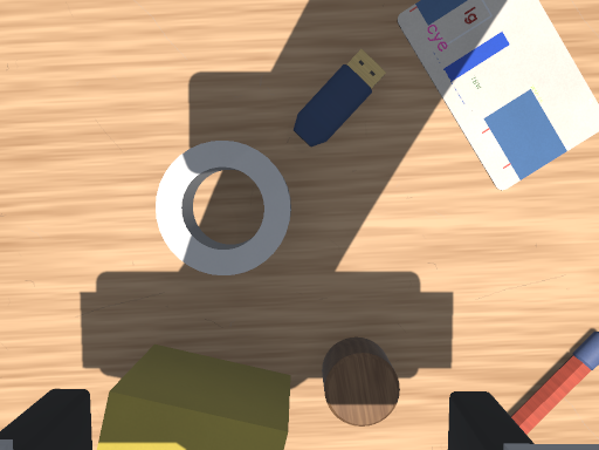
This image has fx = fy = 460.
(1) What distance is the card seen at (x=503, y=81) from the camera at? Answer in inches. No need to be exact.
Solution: About 8 inches.
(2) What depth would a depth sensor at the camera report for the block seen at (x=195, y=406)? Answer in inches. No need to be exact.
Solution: About 6 inches.
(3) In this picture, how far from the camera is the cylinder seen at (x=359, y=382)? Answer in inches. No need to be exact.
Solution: About 7 inches.
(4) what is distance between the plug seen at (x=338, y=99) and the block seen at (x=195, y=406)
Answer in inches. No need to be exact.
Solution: About 5 inches.
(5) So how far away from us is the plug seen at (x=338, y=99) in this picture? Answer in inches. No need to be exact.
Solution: About 7 inches.
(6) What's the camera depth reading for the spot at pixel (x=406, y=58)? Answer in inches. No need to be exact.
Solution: About 8 inches.
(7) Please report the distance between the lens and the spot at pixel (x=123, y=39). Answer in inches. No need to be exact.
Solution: About 8 inches.
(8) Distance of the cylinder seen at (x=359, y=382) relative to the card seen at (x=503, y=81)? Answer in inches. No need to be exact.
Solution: About 5 inches.
